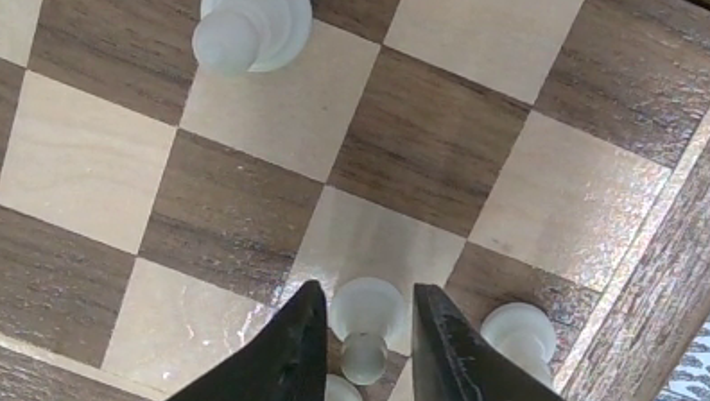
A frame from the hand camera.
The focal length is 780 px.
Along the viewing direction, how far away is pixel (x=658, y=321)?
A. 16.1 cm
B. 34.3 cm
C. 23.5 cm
A.

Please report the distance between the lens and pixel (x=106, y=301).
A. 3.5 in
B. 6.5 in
B.

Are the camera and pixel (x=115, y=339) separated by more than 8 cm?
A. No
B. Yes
B.

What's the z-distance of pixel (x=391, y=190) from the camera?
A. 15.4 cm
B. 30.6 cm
A.

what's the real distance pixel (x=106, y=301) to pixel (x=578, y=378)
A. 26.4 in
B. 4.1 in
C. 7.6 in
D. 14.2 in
B.

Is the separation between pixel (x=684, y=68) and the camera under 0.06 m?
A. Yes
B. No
B.

